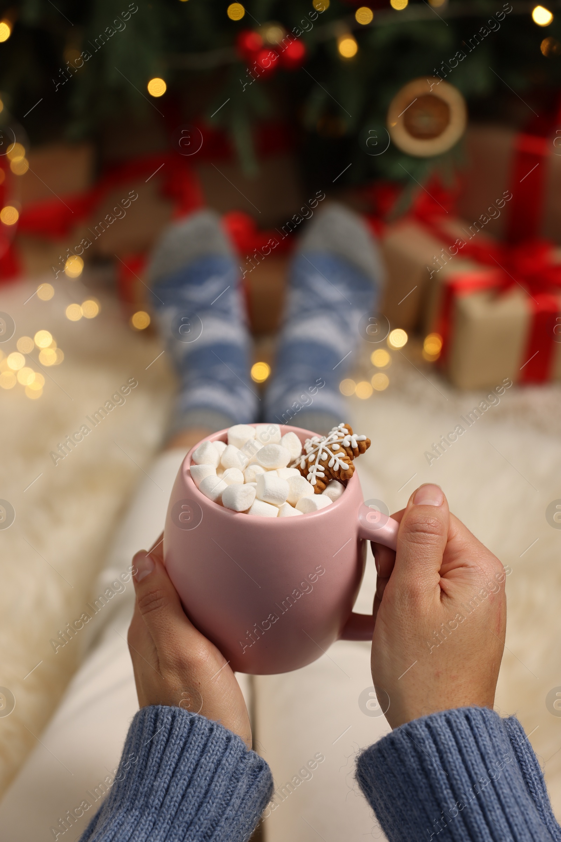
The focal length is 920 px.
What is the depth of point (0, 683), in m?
0.594
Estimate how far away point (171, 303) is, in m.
0.881
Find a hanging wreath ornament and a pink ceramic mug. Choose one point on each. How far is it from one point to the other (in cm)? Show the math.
Hanging wreath ornament: at (426, 117), depth ≈ 83.8 cm
Pink ceramic mug: at (272, 573), depth ≈ 42.5 cm
Difference across the image ≈ 37.3 cm
Depth difference = 83.8 − 42.5 = 41.3 cm
Total distance = √(difference across the image² + depth difference²) = √(37.3² + 41.3²) = 55.7 cm
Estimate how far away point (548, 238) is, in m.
0.916
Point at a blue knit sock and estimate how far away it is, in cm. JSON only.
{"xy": [324, 319], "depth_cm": 87.0}
